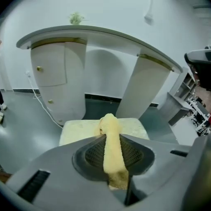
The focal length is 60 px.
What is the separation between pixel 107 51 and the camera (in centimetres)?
57.5

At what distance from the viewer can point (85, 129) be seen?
21.0 centimetres

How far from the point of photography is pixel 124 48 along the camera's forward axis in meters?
0.397

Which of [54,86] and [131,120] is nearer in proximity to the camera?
[131,120]

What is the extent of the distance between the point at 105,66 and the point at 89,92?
436 millimetres

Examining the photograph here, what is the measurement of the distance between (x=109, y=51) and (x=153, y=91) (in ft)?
2.087

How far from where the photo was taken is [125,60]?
633 mm

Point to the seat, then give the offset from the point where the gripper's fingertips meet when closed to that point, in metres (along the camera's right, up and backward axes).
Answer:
(76, 129), offset (-0.120, -0.036, -0.097)

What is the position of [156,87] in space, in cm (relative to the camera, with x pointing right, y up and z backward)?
(37.2, 13.0, -36.4)

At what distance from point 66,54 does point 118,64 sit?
611 millimetres

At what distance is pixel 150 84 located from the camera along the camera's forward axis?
0.355 metres

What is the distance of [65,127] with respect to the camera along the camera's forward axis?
0.207m

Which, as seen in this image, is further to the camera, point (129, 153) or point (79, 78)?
point (79, 78)

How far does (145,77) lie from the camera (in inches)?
13.78

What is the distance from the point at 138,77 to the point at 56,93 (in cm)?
56.5

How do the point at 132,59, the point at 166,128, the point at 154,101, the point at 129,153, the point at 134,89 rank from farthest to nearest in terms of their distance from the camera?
1. the point at 154,101
2. the point at 166,128
3. the point at 132,59
4. the point at 134,89
5. the point at 129,153

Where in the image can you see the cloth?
(113, 152)

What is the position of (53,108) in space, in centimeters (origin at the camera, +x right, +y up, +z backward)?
(-39.1, -2.1, -40.1)

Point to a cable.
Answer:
(39, 102)

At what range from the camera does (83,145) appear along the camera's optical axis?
2.57 inches
